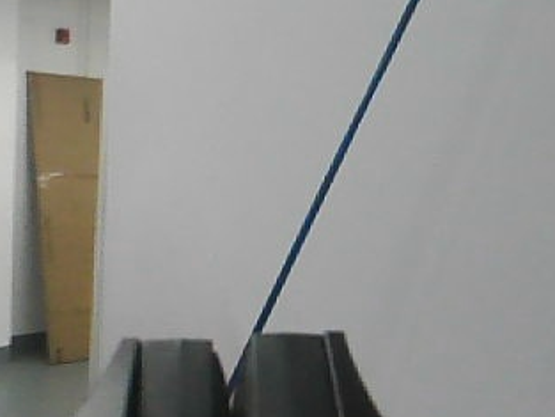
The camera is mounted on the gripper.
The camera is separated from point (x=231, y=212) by 66 centimeters.
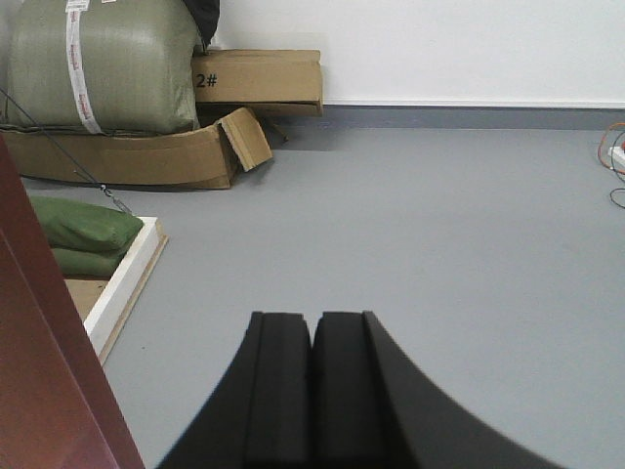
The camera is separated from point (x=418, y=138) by 217 centimeters.
